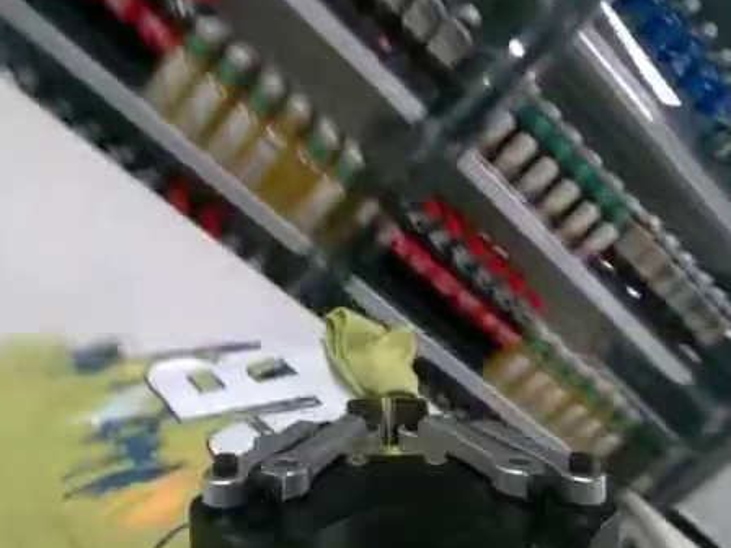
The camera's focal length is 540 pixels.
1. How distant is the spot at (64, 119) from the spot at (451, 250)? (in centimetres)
85.2
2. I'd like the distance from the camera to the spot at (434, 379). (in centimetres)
152.8
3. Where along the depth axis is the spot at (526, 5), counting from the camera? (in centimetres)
102.2
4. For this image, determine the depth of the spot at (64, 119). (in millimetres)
1065
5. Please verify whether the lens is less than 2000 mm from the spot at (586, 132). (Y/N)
Y.
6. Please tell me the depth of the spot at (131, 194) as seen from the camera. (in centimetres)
51.5
